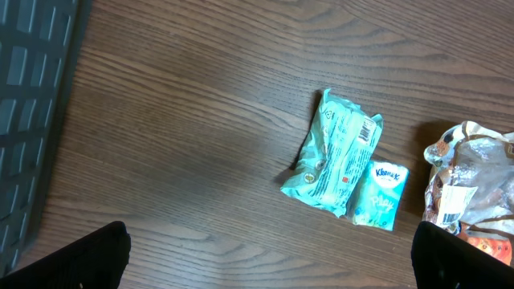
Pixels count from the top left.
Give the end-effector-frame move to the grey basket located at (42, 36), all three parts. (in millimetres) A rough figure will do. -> 159mm left, 61mm up, 136mm forward
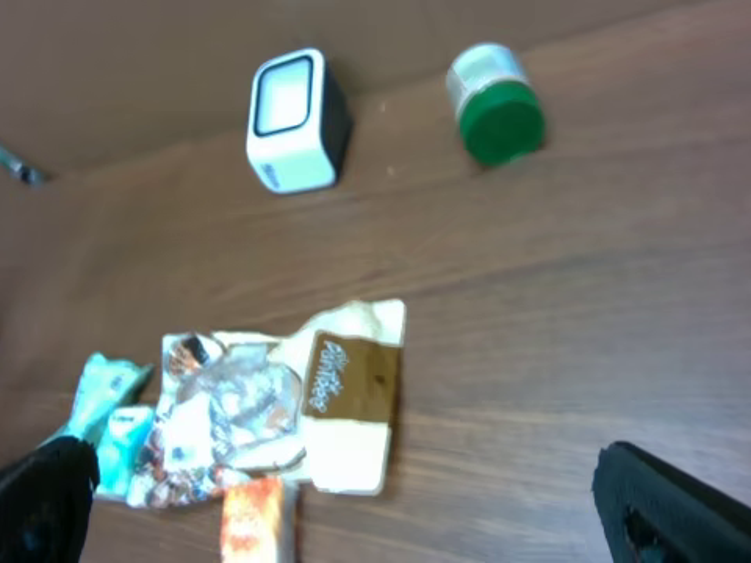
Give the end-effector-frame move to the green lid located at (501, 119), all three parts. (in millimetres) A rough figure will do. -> 114mm right, 20mm up, 349mm forward
